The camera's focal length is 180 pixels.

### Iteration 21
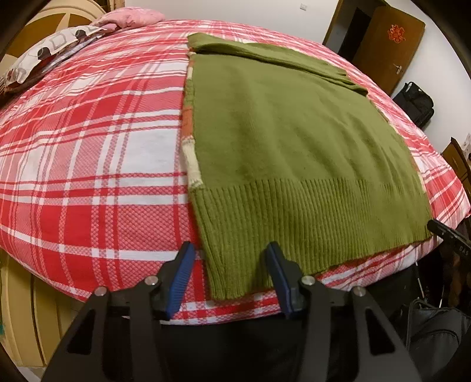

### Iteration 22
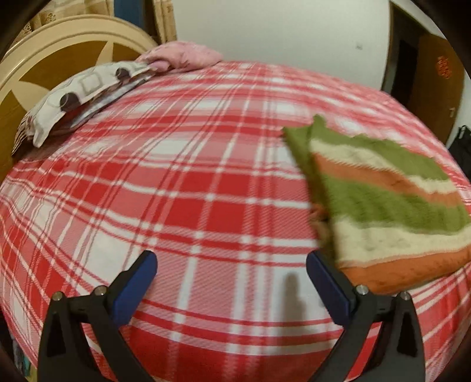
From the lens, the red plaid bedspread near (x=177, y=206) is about 6.5 in away.
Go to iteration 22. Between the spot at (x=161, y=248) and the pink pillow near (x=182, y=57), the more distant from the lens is the pink pillow near (x=182, y=57).
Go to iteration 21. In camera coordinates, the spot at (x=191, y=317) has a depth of 4.4 in.
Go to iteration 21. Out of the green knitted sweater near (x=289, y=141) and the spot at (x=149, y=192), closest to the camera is the spot at (x=149, y=192).
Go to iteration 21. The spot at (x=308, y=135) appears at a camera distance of 6.1 in.
